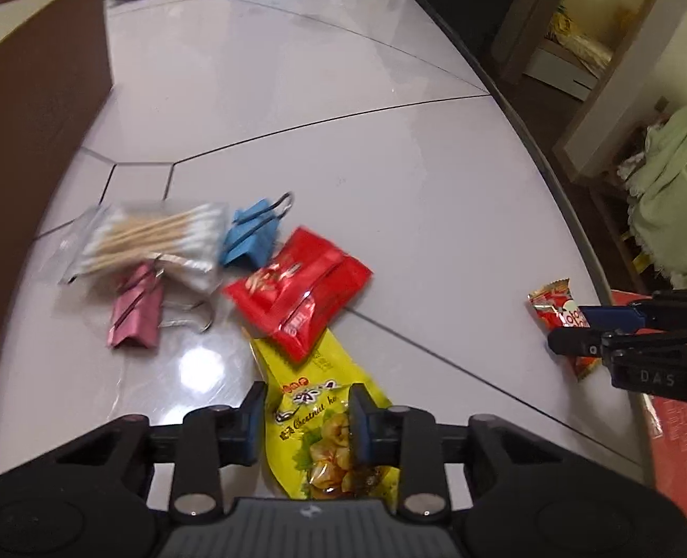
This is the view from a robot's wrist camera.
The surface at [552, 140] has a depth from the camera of 79.4 inches.
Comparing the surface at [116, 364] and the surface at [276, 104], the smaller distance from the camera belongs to the surface at [116, 364].
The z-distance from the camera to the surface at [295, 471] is 5.4 inches.
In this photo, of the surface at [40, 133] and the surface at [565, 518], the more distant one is the surface at [40, 133].
